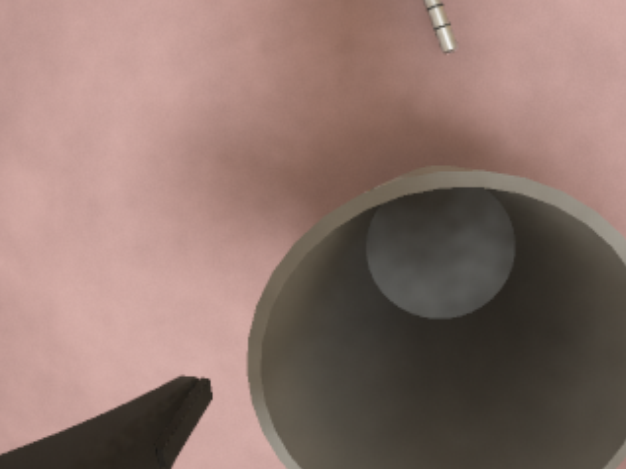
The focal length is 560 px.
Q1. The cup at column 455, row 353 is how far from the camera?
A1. 7.4 in

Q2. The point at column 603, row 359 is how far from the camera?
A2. 4.8 in

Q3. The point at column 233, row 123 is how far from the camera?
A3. 8.3 in

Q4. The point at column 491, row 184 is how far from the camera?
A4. 3.8 in

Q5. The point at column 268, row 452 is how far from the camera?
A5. 9.7 in

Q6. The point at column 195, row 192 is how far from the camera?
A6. 8.7 in

